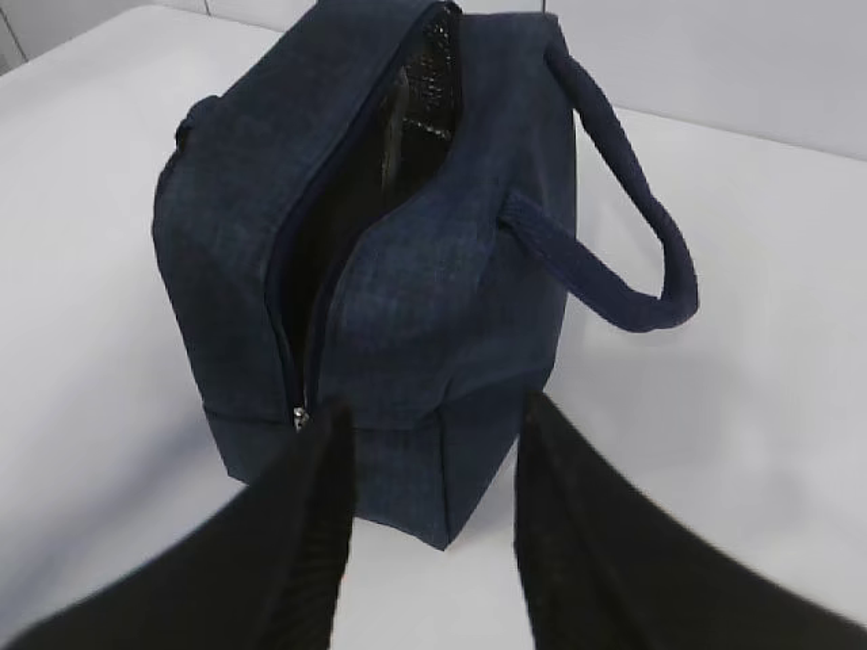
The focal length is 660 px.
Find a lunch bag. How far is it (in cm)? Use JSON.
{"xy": [366, 243], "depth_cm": 21.6}
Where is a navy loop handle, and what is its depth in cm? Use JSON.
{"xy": [627, 308], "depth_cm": 23.7}
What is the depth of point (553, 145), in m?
0.286
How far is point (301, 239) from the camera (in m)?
0.229
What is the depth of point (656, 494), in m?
0.330
